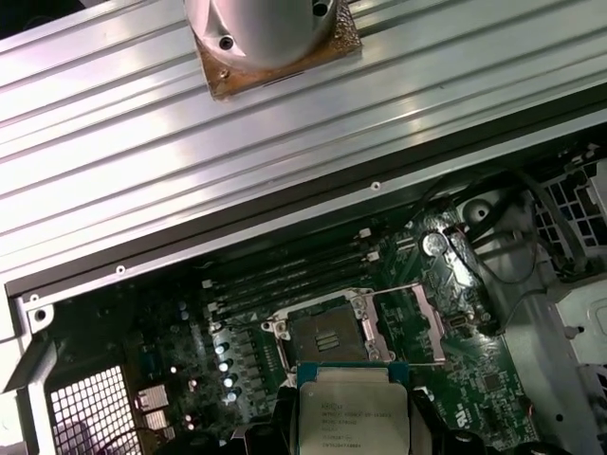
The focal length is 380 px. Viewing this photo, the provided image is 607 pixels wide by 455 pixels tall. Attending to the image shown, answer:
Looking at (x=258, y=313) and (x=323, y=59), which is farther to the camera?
(x=323, y=59)

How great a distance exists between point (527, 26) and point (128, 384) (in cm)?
48.9

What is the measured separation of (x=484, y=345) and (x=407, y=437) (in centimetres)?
20.5

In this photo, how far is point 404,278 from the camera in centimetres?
32.7

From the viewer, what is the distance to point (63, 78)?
0.384 metres

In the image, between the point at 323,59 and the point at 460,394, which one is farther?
the point at 323,59

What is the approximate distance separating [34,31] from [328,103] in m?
0.317

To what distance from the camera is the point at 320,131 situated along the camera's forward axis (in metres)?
0.367

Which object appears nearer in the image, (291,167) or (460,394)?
(460,394)

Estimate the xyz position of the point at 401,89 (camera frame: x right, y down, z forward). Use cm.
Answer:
(9.5, -13.8, 36.6)

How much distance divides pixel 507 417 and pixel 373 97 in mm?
308

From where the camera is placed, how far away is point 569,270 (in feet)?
0.850

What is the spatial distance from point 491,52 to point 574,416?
33.7cm

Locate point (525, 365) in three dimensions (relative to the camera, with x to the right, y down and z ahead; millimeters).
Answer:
(192, 116, 323)

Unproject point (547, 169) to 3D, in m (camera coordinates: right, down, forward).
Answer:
(0.201, -0.051, 0.308)

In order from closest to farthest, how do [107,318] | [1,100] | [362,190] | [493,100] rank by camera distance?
[362,190]
[107,318]
[493,100]
[1,100]

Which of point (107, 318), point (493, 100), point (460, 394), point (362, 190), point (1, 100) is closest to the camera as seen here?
point (362, 190)

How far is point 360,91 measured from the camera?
0.369 meters

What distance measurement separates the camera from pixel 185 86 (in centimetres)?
38.1

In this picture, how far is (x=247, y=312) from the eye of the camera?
0.333 meters

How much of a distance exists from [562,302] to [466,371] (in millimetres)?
109

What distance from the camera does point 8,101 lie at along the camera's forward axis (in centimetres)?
38.4

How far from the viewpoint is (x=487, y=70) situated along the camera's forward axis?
36.1cm
